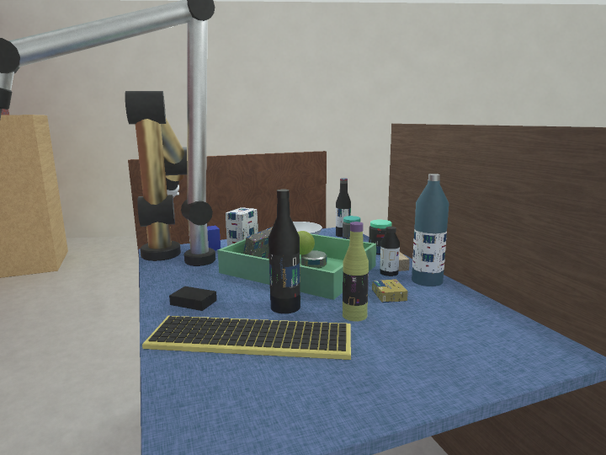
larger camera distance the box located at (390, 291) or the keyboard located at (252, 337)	the box
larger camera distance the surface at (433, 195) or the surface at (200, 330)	the surface at (433, 195)
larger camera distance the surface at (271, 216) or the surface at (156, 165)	the surface at (271, 216)
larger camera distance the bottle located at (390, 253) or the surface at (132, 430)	the surface at (132, 430)
